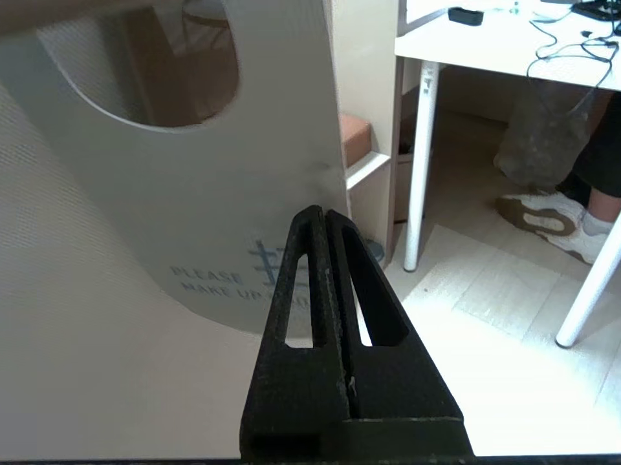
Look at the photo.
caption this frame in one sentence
A black gripper points into a room next to a grey door-hanger-style sign, with a white table and someone's feet off to the right.
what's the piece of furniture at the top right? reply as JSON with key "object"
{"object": "white table"}
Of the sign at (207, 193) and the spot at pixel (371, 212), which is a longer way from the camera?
The spot at pixel (371, 212).
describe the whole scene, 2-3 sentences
The black jaws of the gripper come up from the bottom centre, in front of a grey hanger with a rounded cutout and printed text starting "PLEASE MAKE UP". To the right is a white-legged table with black cables on top, and a person in dark trousers and white shoes is partly visible beside it. The floor is pale and wood-look, with a bright patch of light on it.
